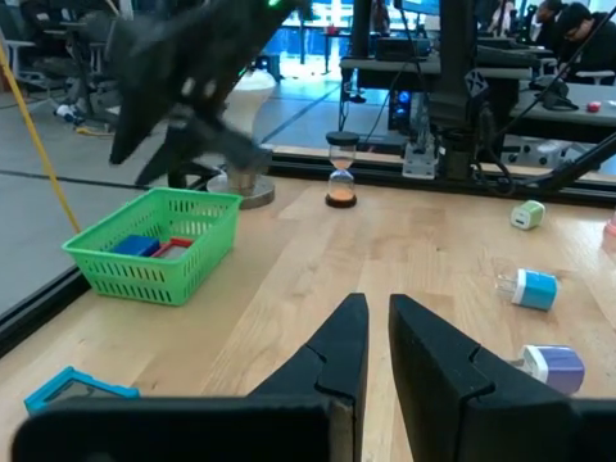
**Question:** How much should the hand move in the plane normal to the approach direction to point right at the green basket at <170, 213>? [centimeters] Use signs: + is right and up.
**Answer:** [-20.5, -8.5]

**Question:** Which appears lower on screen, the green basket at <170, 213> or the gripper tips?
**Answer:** the gripper tips

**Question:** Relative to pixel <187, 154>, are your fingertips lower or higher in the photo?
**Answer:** lower

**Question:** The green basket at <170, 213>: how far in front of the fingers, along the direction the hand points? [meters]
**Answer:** 0.361

